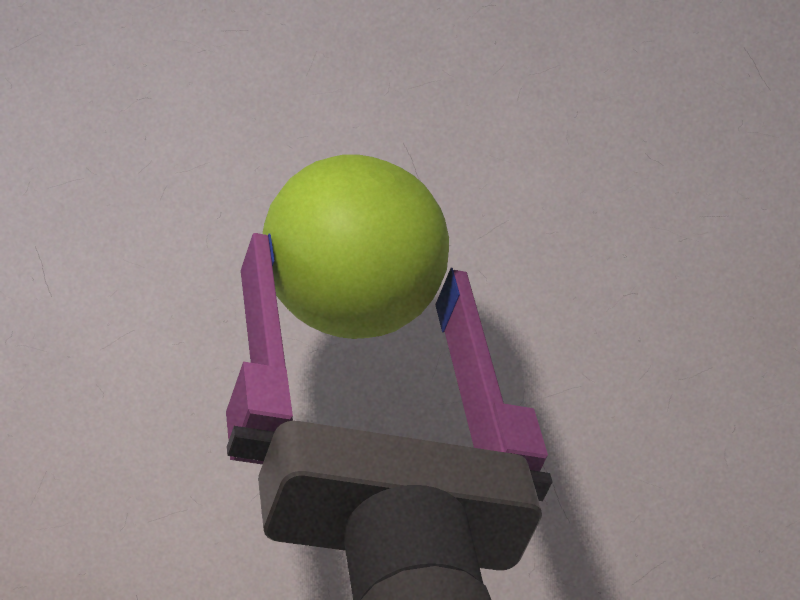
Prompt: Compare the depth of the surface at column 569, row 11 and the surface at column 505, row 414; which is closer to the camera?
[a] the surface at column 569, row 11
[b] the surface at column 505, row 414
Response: b

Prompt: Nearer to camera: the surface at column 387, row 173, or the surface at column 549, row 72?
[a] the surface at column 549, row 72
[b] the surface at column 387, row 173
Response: b

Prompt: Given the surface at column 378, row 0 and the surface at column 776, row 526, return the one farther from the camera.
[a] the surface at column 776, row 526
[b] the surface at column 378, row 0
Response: b

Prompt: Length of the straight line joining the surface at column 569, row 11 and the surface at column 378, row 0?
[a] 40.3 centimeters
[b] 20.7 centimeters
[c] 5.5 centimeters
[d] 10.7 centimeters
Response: d

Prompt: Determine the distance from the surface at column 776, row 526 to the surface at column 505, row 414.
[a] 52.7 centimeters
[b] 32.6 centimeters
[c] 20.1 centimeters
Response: c

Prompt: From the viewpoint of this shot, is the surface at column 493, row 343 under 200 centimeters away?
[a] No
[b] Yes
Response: b

